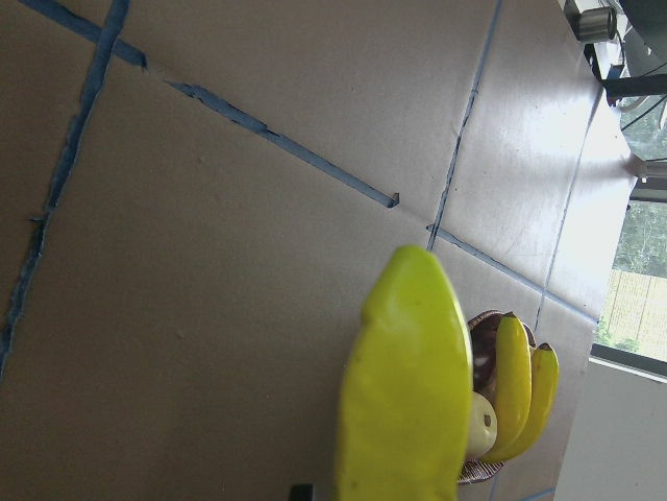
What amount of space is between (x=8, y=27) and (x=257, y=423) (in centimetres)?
32.8

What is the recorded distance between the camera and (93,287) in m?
0.299

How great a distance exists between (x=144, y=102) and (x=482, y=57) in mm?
433

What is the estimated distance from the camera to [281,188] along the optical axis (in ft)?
1.294

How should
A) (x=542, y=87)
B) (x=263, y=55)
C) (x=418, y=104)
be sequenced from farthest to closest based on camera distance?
1. (x=542, y=87)
2. (x=418, y=104)
3. (x=263, y=55)

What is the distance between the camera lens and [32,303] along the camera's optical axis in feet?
0.906

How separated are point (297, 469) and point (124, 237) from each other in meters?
0.282

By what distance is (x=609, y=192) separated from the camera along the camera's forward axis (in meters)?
1.054

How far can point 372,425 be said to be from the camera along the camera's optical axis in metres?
0.156

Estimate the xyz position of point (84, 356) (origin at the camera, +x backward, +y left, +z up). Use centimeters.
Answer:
(-30.2, 15.6, -6.4)

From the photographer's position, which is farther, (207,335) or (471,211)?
(471,211)

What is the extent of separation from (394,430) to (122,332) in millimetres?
227

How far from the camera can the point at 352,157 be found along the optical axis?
0.449 metres

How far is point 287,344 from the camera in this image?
42.7 cm

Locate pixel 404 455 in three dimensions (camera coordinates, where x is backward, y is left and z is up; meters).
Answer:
(-0.154, -0.022, -0.064)

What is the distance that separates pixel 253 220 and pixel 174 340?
0.350ft

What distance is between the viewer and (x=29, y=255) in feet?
0.889

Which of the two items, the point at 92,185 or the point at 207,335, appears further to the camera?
the point at 207,335

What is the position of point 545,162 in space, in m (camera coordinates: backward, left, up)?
(-0.774, -0.338, 0.145)

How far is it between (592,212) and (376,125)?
0.718 meters

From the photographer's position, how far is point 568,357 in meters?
1.033

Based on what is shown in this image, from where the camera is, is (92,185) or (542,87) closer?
(92,185)

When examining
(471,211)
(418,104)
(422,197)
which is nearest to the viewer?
(418,104)
